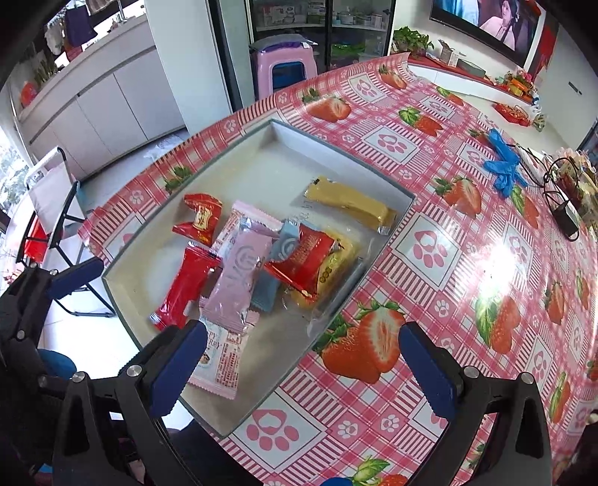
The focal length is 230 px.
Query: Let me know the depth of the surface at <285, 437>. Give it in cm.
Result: ~15.6 centimetres
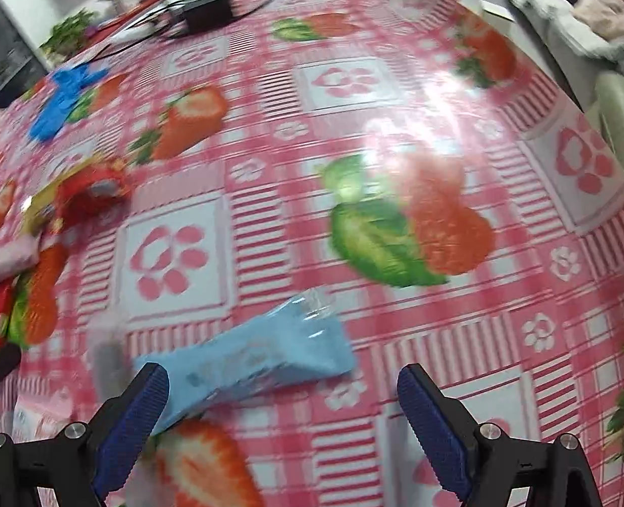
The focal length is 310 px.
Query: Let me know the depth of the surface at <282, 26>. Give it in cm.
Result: ~26.4 centimetres
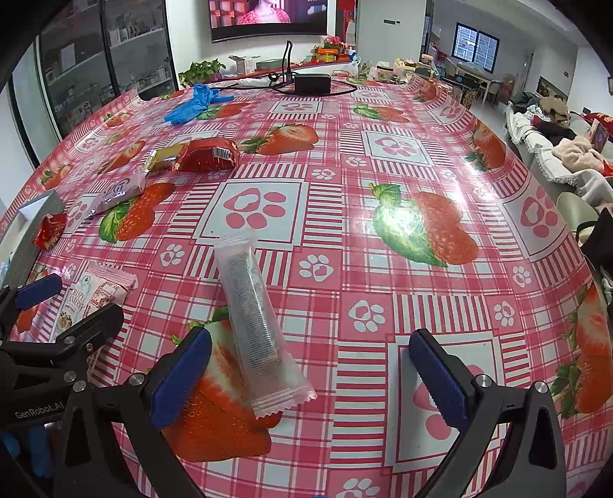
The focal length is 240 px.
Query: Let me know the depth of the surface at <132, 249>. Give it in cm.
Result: ~14.4 centimetres
